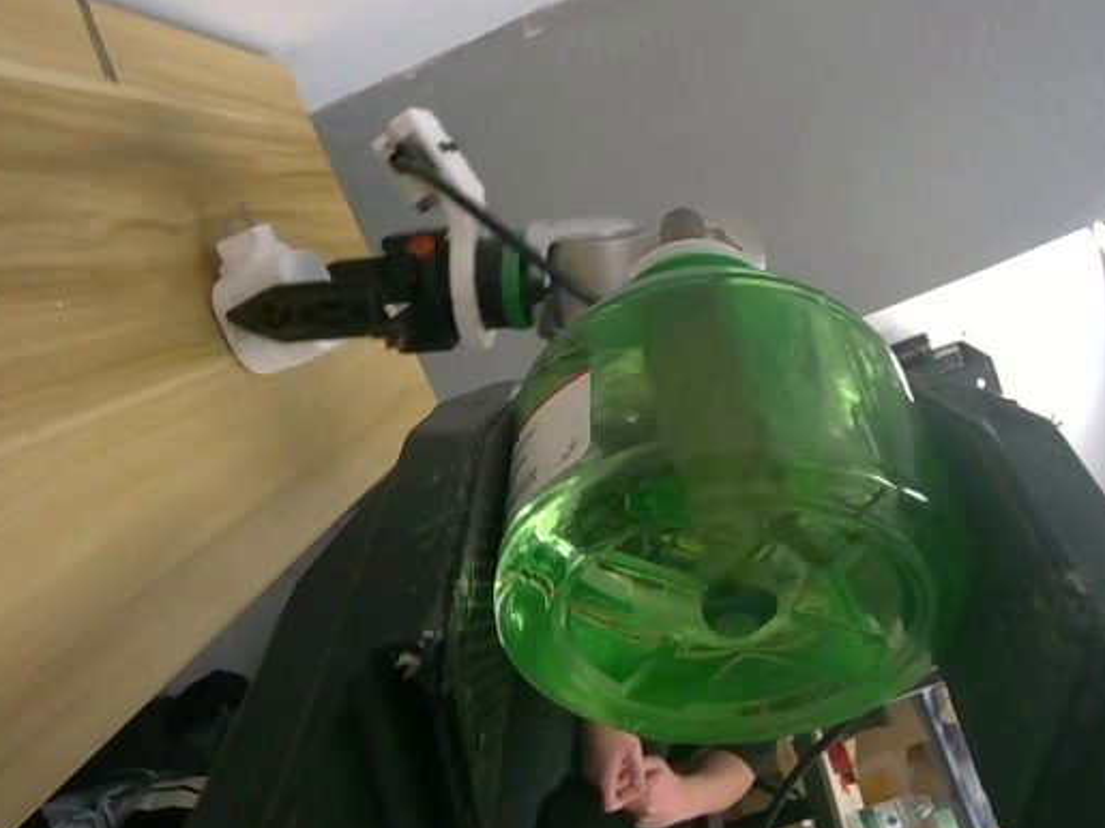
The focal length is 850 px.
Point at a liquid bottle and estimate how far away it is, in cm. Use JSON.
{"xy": [732, 565], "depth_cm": 7.3}
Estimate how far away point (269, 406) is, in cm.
39.2
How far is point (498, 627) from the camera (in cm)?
7.5
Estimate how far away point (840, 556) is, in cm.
7.2
